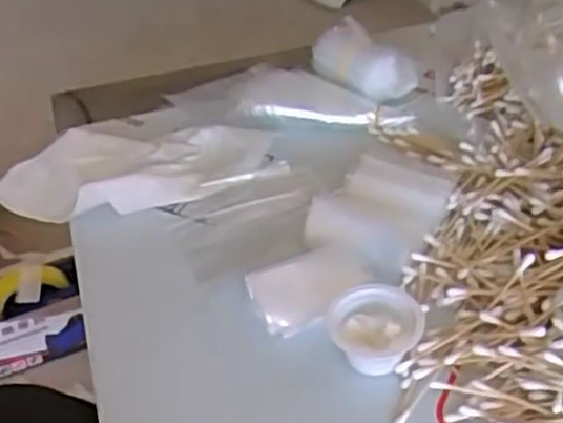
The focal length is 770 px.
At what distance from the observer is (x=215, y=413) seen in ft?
1.436

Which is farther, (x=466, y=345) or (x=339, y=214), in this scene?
(x=339, y=214)

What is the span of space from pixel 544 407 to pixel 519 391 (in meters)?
0.015

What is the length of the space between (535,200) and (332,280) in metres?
0.151

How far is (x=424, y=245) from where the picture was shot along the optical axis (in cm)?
49.9

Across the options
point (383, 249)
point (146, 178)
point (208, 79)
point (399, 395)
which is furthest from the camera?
point (208, 79)

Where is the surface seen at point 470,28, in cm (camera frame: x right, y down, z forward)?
(15.5, -14.9, 63.0)

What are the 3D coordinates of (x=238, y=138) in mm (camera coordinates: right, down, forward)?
(-33, -56, 598)

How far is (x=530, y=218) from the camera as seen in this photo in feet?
1.655

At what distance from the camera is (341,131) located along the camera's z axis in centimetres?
60.6

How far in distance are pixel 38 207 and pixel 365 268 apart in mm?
249

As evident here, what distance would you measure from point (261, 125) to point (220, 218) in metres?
0.105

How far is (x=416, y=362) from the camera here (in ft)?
1.430

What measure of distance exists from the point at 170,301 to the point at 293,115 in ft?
0.641

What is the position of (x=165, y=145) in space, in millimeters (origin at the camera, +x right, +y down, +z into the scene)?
(-87, -50, 588)

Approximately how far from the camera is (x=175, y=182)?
55.8cm

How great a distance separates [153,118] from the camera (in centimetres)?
64.2

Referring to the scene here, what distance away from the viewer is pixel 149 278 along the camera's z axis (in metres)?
0.516

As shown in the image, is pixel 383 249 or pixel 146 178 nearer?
pixel 383 249

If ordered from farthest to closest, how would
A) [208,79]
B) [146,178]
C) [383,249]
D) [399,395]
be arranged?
[208,79] > [146,178] > [383,249] > [399,395]

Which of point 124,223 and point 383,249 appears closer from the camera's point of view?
point 383,249

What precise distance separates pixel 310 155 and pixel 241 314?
153 mm

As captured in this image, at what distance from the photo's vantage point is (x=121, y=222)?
0.554 m
